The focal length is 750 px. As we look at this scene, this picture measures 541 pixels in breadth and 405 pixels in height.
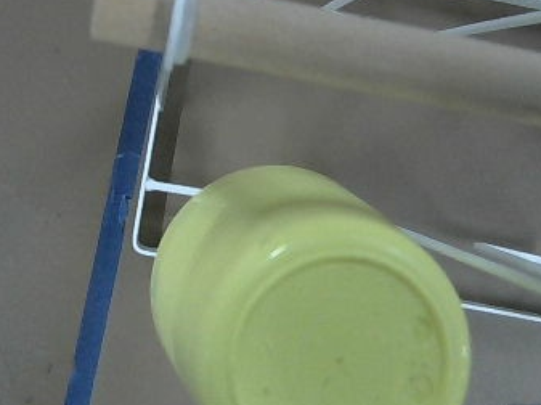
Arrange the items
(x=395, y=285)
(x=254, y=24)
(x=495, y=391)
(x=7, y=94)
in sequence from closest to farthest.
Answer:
(x=254, y=24) < (x=395, y=285) < (x=7, y=94) < (x=495, y=391)

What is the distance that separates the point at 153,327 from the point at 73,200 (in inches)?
2.39

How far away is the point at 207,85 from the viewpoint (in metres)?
0.299

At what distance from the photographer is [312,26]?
0.428 ft

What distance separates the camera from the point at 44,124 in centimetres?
29.2

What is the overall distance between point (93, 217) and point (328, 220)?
0.165 m

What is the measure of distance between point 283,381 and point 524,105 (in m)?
0.069

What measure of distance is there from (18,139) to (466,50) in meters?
0.206

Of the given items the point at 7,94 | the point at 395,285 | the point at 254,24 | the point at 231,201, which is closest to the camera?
the point at 254,24

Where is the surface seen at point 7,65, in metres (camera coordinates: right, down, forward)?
(-0.105, -0.055, 0.289)

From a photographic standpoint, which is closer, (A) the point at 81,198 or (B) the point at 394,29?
(B) the point at 394,29

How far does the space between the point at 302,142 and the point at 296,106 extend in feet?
0.048

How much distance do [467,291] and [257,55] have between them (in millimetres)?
216

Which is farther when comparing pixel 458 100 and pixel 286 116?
pixel 286 116

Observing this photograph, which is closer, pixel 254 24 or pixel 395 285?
pixel 254 24

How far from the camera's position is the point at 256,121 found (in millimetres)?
303

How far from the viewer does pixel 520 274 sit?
1.059ft

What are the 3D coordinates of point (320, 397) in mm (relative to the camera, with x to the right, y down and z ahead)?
(10, 38, 151)

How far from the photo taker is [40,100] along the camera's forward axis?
0.956 ft

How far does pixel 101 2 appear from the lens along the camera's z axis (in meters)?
0.125

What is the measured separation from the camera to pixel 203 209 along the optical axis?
0.202 meters

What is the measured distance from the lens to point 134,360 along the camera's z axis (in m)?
0.303

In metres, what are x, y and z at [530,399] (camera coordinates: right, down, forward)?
(0.109, 0.082, 0.327)
